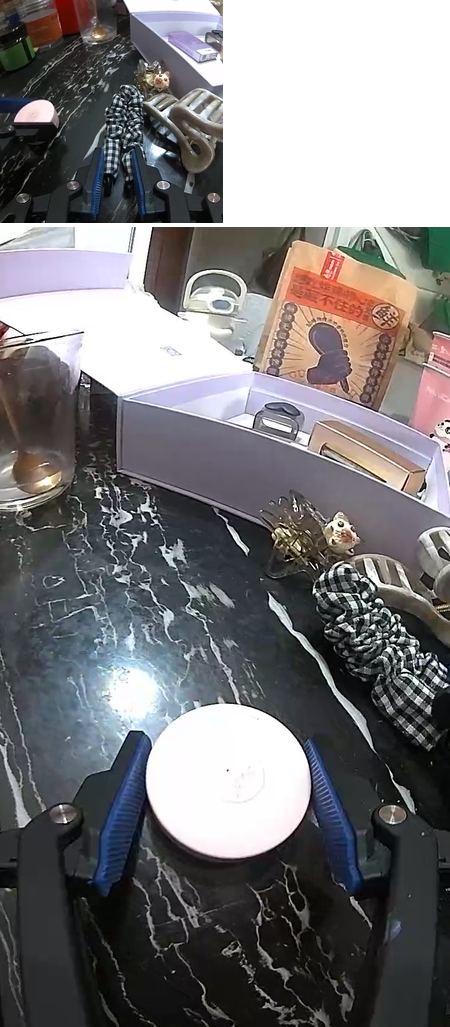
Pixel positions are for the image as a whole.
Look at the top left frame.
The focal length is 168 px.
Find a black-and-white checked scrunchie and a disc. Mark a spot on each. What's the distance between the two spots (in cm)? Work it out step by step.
Black-and-white checked scrunchie: at (123, 124), depth ≈ 14.7 cm
Disc: at (38, 113), depth ≈ 15.7 cm
Gap in the image plane ≈ 8.6 cm
Depth gap = 15.7 - 14.7 = 1.0 cm
Straight-line distance = √(gap in the image plane² + depth gap²) = √(8.6² + 1.0²) = 8.7 cm
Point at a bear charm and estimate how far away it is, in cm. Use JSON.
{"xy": [155, 77], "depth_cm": 17.5}
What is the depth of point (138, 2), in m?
0.278
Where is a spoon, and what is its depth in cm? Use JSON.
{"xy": [99, 33], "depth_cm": 28.6}
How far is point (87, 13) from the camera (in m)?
0.255
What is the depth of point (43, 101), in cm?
16.9
